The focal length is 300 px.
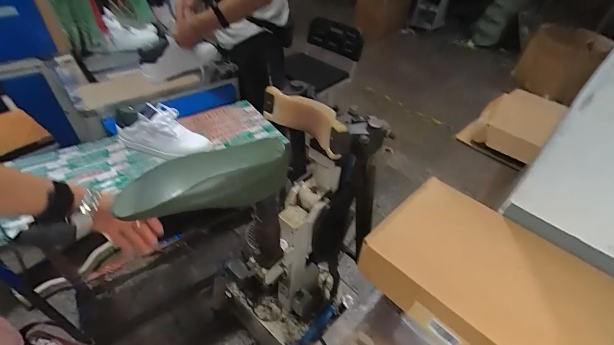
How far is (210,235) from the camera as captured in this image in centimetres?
158.0

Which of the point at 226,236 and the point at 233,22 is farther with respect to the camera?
the point at 226,236

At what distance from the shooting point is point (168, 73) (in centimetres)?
120.2

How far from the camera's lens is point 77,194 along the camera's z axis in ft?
1.641

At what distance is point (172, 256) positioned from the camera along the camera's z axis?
57.44 inches

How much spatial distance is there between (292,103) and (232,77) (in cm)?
79.1

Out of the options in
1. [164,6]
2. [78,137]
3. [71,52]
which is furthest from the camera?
[164,6]

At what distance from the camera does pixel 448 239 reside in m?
0.587

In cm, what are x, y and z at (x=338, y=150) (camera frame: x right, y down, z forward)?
(5.9, -4.2, 57.7)

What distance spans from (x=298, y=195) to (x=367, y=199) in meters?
0.177

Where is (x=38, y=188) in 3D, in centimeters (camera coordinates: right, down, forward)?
(-38.5, 2.3, 43.7)

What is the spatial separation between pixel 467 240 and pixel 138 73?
4.404 ft

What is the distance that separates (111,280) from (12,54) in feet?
3.260

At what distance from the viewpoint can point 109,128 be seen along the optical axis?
0.991 meters

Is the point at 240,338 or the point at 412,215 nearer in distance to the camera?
the point at 412,215

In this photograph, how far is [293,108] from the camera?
0.599 m

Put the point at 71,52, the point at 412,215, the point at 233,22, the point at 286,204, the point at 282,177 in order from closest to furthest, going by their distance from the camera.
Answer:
the point at 282,177
the point at 412,215
the point at 286,204
the point at 233,22
the point at 71,52

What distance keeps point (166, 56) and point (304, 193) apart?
0.816 meters

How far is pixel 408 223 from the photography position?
22.80 inches

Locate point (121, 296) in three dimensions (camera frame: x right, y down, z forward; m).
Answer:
(-0.822, 0.551, 1.349)

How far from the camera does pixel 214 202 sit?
0.528m

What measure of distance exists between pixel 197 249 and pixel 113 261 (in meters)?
0.373
